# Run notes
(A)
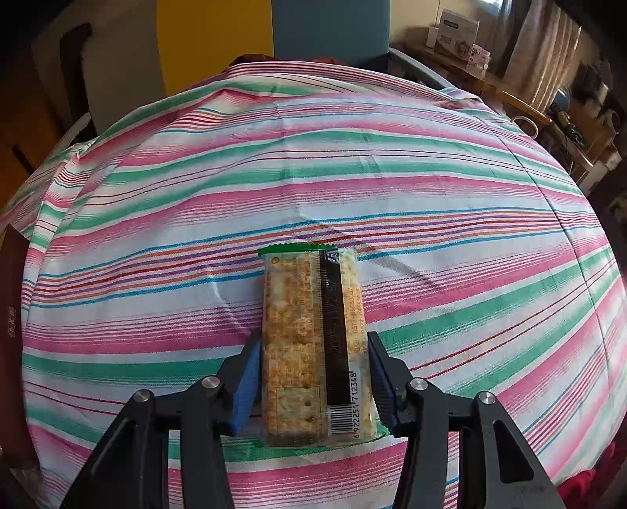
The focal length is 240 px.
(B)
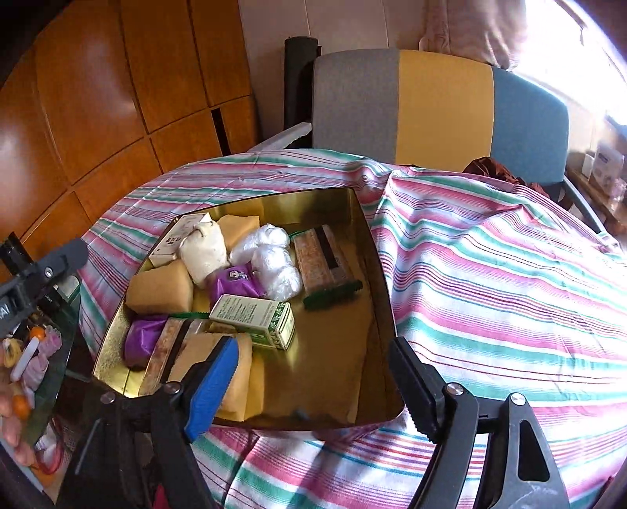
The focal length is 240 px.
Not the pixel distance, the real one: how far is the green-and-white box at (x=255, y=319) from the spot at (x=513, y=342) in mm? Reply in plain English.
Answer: I'd say 256 millimeters.
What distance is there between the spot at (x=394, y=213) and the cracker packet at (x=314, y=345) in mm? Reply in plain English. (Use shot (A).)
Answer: I get 109 millimeters.
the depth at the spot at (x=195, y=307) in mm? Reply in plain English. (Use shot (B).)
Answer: Looks like 250 millimeters.
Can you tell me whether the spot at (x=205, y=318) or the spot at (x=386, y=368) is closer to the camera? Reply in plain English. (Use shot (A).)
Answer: The spot at (x=386, y=368) is the nearer one.
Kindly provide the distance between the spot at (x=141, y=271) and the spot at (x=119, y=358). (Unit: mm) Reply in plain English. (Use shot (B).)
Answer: ~109 millimeters
